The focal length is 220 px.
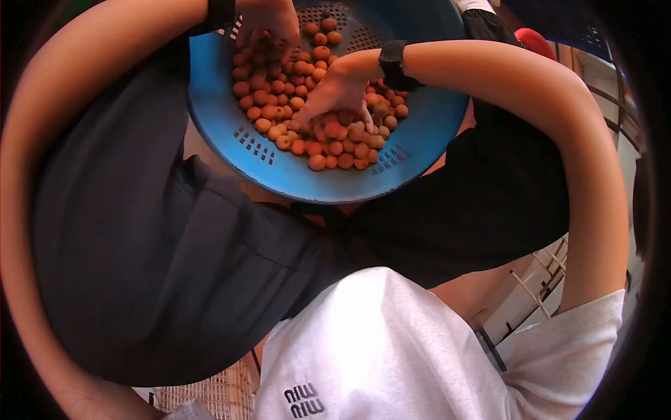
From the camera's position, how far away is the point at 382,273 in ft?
0.668

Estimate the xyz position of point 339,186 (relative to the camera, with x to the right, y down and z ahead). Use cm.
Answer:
(2.5, -3.1, 29.6)

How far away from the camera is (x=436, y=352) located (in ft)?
0.377

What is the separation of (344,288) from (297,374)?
0.088m

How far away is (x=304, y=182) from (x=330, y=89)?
12.6cm

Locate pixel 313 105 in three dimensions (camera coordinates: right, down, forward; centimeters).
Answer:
(-1.0, -12.3, 23.6)

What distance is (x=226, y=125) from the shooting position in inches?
9.15

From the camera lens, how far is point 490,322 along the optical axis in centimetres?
154.3

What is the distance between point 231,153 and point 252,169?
0.031 metres

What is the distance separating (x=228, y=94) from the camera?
0.774 feet

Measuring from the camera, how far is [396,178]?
289mm

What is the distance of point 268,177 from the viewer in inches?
10.00

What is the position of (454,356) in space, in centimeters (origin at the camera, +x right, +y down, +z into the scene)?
(10.0, 11.1, 10.9)

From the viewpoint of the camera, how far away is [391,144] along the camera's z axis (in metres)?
0.323

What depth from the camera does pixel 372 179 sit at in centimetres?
29.9
